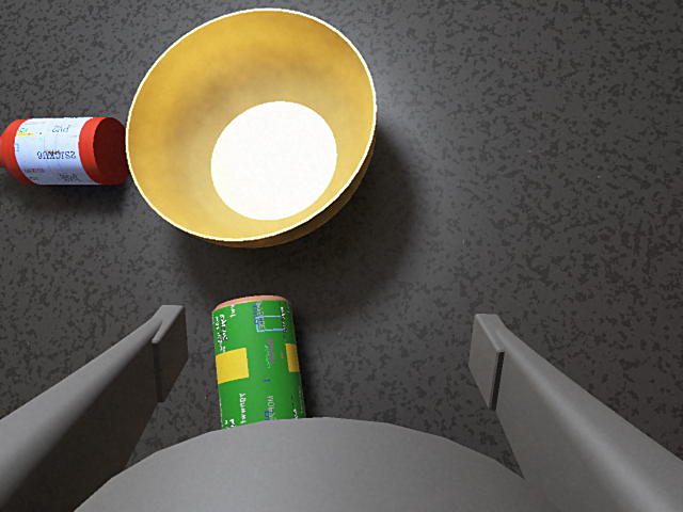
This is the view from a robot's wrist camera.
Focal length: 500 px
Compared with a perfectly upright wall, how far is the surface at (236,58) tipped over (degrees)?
28
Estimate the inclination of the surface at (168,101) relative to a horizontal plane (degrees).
71
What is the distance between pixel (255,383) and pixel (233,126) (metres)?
0.263
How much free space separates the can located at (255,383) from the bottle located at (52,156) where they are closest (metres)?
0.175
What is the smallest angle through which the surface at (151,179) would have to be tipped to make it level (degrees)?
78
